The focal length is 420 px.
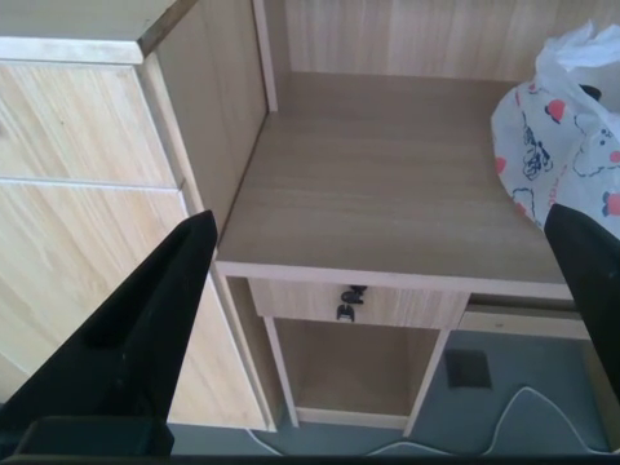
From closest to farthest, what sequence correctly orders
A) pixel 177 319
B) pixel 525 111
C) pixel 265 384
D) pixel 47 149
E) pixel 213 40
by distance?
pixel 177 319 < pixel 47 149 < pixel 213 40 < pixel 525 111 < pixel 265 384

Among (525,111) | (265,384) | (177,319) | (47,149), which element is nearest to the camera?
(177,319)

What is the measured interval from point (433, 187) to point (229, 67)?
0.954ft

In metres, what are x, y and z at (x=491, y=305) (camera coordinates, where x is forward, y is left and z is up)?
(0.524, -0.232, -0.093)

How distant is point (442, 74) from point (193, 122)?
1.532ft

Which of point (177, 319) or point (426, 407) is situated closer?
point (177, 319)

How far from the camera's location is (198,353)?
2.154ft

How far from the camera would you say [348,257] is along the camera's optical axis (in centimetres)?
48.2

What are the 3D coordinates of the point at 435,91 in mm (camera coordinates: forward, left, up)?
(686, -207, 232)

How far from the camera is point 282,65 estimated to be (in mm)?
665

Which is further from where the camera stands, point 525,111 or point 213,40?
point 525,111

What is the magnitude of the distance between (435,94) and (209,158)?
0.404 metres

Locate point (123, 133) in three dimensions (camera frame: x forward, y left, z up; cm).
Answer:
(37.7, 15.9, 8.5)

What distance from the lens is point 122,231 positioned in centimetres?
47.0

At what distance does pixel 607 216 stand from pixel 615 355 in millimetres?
384

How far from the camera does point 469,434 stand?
91.5 centimetres

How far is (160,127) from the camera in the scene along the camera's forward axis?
1.231ft

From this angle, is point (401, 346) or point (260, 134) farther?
point (401, 346)

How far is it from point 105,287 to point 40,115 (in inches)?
9.68

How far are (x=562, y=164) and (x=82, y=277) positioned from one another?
1.875 feet

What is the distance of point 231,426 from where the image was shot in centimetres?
88.4

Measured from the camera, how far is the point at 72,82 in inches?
13.69

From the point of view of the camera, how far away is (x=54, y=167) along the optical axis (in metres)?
0.416
